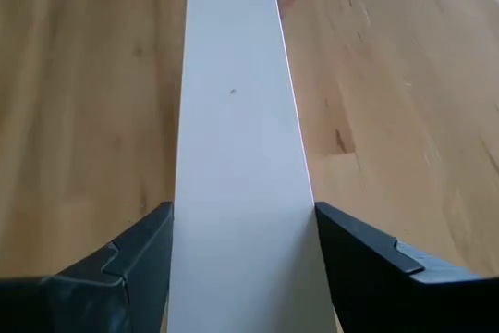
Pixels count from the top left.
What movement along the gripper's own three axes takes its tips to the white plastic cover strip?
Answer:
left 0.1 inches, then down 0.4 inches, then back 0.9 inches
